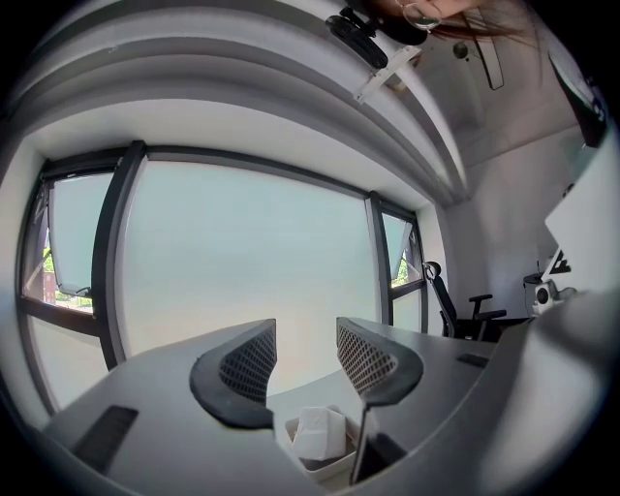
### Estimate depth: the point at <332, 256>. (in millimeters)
I'd say 936 mm.

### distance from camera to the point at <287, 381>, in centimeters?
It's 64.4 cm away.

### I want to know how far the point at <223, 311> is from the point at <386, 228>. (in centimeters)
Somewhere around 153.0 cm.

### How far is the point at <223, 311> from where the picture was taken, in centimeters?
About 58.4 cm from the camera.

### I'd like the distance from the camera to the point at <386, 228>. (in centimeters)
It's roughly 139.2 cm from the lens.

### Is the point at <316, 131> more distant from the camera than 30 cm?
Yes

